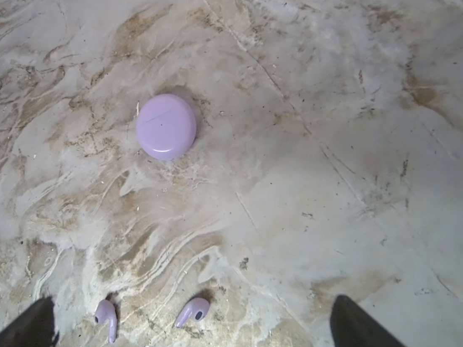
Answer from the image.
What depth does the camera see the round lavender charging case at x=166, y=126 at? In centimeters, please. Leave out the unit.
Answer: 21.9
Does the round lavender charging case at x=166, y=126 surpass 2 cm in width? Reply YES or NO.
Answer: YES
